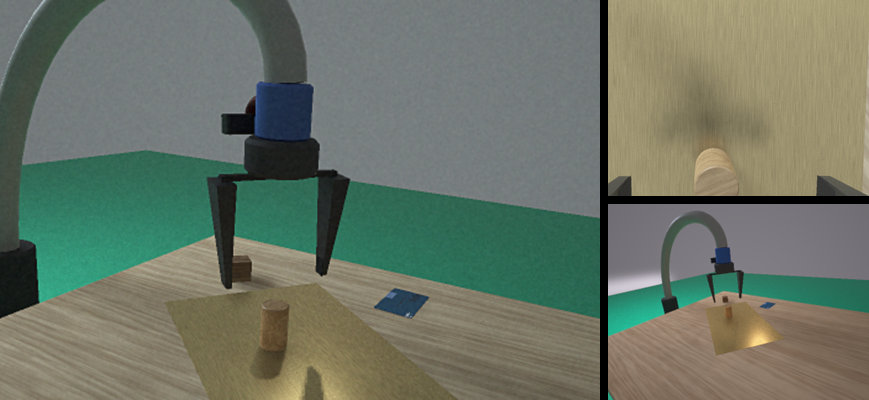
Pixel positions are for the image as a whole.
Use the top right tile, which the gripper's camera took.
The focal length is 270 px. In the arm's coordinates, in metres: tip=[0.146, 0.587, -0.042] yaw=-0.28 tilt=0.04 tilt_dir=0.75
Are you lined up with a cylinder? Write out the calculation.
Cylinder: pixel (715, 174)
Going straight down, the gripper lands at: (721, 173)
Error right in the image ~ -0.004 m
Error up in the image ~ -0.001 m
Image right, in the arm's axes = (cos(yaw), sin(yaw)) = (cos(-0.28), sin(-0.28)) = (0.961, -0.276)
Image up, in the arm's axes = (-sin(yaw), cos(yaw)) = (0.276, 0.961)
Move = error right * image right + error up * image up = -0.004 * (0.961, -0.276) + (-0.001) * (0.276, 0.961) = (-0.004, 0.000) m
Target = tip + move = (0.146, 0.587) + (-0.004, 0.000) = (0.142, 0.587) m
Length of the move = sqrt((-0.004)**2 + 0.000**2) = 0.004 m
Lined up (within 0.02 m)? 0.004 < 0.02, so yes
